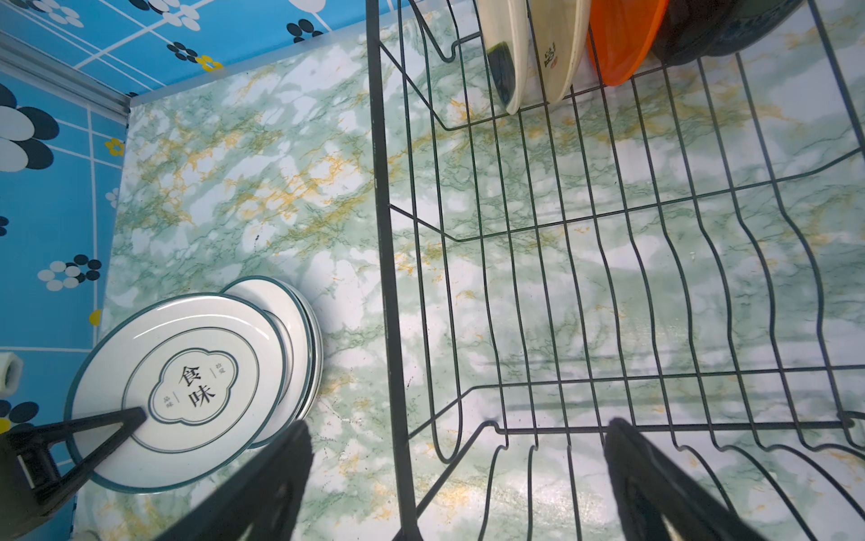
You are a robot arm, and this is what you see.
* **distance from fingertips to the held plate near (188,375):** 40.4 cm
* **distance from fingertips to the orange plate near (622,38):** 30.3 cm
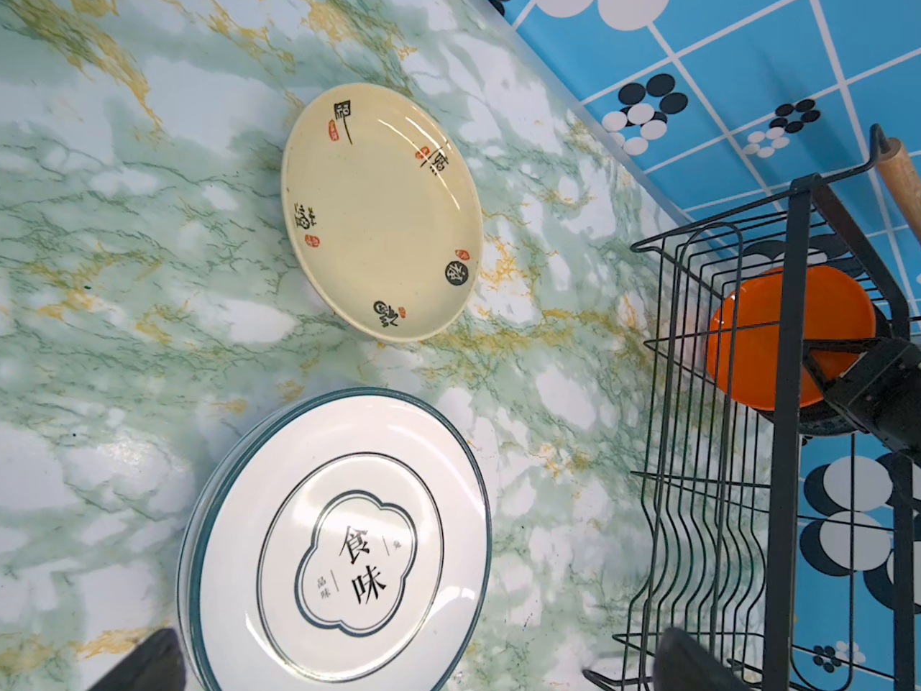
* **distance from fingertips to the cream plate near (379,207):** 28.0 cm
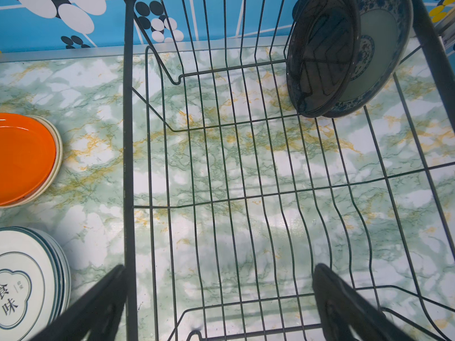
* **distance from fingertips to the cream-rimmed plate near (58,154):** 36.6 cm
